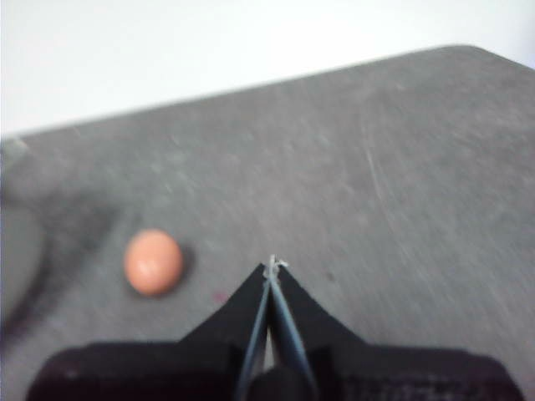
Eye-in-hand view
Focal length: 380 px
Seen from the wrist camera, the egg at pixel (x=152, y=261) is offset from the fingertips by 9.5 centimeters left.
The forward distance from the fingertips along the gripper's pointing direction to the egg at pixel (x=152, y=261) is 14.3 centimeters.
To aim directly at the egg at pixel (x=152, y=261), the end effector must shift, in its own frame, down.
